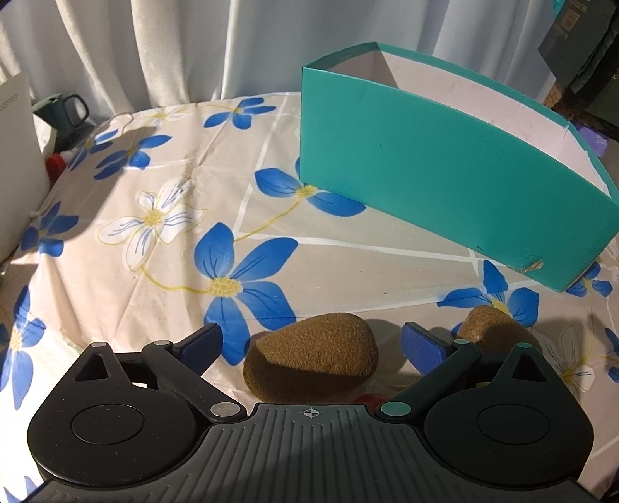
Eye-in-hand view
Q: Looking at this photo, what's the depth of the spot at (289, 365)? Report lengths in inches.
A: 4.7 in
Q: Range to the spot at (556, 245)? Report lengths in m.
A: 0.171 m
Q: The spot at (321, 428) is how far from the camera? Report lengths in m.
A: 0.055 m
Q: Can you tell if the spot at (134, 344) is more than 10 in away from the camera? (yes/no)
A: No
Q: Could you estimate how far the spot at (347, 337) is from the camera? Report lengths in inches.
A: 5.2 in
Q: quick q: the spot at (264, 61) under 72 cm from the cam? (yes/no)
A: Yes
